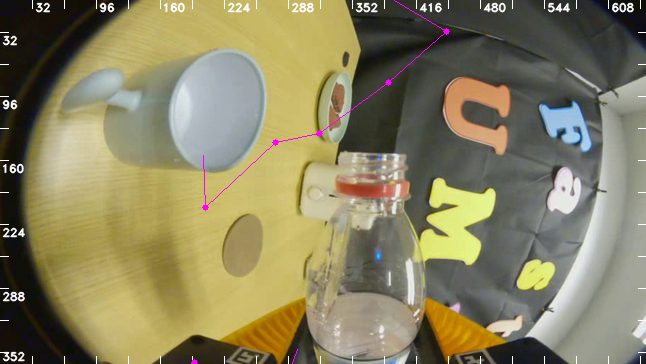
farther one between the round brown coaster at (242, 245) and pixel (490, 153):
pixel (490, 153)
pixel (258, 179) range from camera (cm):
37
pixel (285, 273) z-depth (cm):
52
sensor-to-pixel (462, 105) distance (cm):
72
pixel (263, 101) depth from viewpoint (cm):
14
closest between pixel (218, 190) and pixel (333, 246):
pixel (333, 246)
